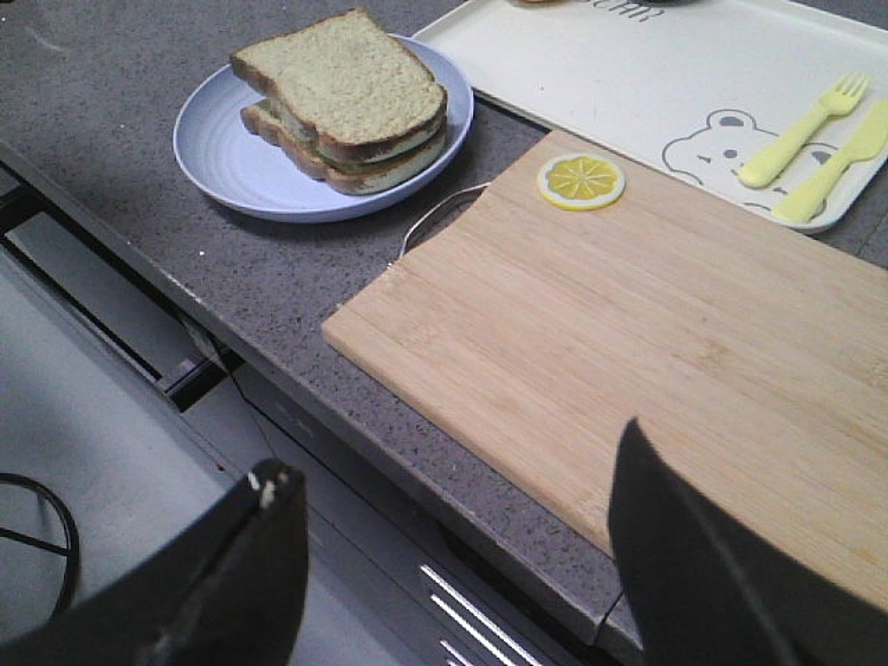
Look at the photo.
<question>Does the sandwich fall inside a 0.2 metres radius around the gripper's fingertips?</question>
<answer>no</answer>
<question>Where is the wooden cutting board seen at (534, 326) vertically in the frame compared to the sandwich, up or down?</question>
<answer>down</answer>
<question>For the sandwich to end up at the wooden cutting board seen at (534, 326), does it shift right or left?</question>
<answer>right</answer>
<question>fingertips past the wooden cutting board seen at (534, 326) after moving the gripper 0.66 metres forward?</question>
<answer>yes</answer>
